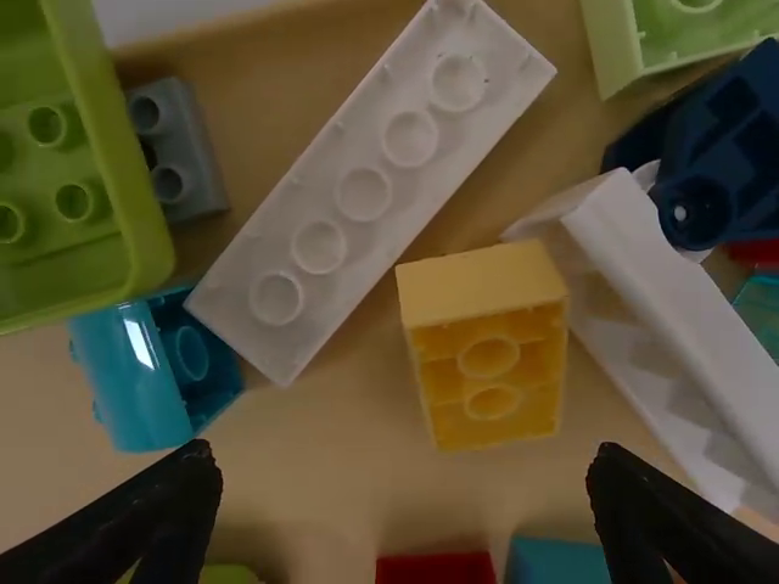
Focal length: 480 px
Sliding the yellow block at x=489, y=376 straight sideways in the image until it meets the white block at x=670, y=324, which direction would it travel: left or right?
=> right
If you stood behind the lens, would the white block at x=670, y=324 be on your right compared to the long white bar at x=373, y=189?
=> yes
